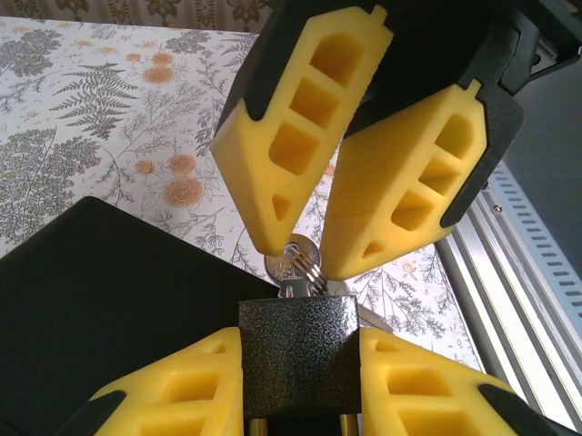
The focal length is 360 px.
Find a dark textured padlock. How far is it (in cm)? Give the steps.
Position in the image: (300, 355)
Edges: (297, 297), (304, 416)
Size in pixels = √((304 − 297)² + (416 − 297)²) = 119 px
Physical size ≈ 2.7 cm
Depth = focal length × physical size / size in pixels = 360 × 2.7 / 119 = 8.2 cm
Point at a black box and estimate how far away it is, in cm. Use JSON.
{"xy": [92, 291], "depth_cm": 11.3}
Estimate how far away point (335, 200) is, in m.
0.122
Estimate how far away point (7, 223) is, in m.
0.322
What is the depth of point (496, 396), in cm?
5.9
